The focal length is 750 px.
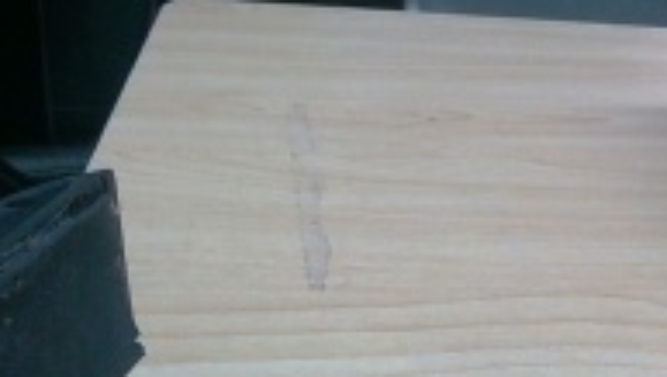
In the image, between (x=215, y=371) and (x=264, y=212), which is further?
(x=264, y=212)

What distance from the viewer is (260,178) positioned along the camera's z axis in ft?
0.970

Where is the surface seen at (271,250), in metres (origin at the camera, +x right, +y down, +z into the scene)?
(-0.020, 0.021, 0.254)

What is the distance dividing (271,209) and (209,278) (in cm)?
4.6

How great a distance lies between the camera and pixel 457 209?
0.927 feet

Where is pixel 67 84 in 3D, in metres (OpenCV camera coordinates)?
(-0.453, -0.180, 1.355)

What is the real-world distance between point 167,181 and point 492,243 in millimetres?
124

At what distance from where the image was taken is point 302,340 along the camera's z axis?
0.701 ft

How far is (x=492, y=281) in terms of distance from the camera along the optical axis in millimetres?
244

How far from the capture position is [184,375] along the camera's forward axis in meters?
0.199

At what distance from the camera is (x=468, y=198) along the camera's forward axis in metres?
0.290

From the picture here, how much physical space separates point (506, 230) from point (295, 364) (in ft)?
0.341

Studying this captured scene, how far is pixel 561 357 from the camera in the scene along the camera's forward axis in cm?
21.1

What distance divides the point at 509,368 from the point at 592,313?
1.66 inches

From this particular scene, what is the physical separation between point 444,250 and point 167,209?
3.87 inches

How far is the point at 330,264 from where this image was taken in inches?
9.77

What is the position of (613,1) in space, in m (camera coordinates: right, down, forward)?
(0.497, -0.332, 1.277)

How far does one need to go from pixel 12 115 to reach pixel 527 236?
4.147 feet

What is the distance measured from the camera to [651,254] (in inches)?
10.29

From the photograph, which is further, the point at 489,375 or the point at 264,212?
the point at 264,212
